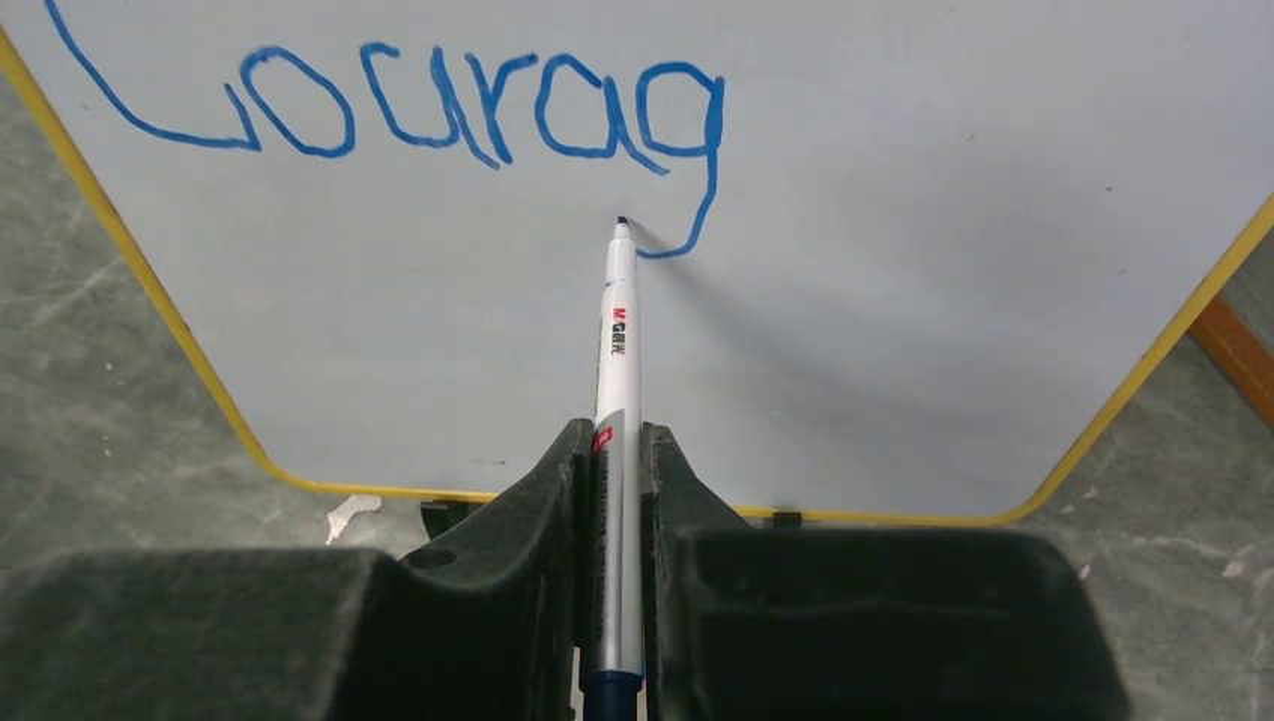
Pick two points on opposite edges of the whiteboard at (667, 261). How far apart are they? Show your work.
Actual size ≈ 35.0 cm
Edges: (131, 261), (1237, 261)
Size in the image = 1237 - 131 = 1106 px
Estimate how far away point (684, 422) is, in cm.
25.8
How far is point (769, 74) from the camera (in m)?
0.164
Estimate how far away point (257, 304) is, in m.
0.225
